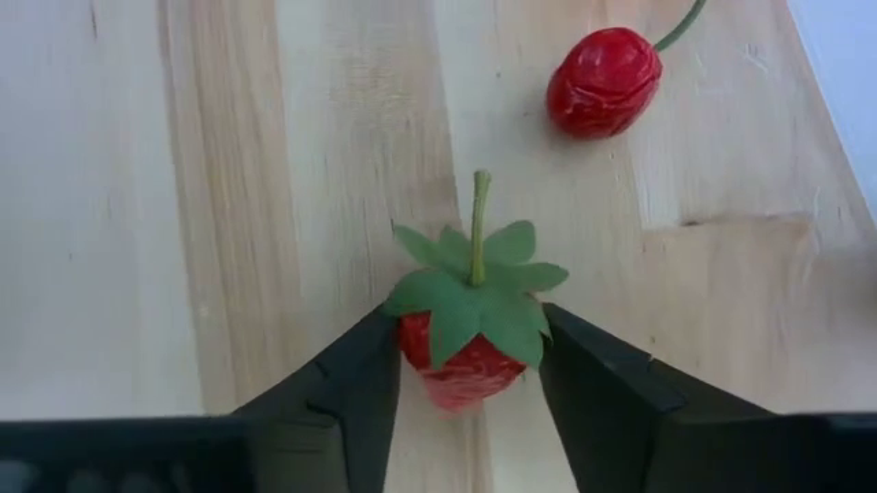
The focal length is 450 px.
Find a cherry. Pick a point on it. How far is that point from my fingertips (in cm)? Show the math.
Where the fingertips would meet: pixel (478, 324), depth ≈ 10.9 cm
Cherry: pixel (603, 82), depth ≈ 10.0 cm
Ahead = object depth − fingertip depth = 10.0 − 10.9 = -0.9 cm
Right of the fingertips ≈ 2.7 cm
Down from the fingertips ≈ -5.6 cm
Straight-line distance = √(ahead² + right² + down²) = √((-0.9)² + 2.7² + (-5.6)²) = 6.3 cm
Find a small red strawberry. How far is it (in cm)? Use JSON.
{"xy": [466, 367], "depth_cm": 9.4}
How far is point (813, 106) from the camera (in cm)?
11.9
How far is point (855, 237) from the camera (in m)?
0.12
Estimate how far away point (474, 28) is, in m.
0.12
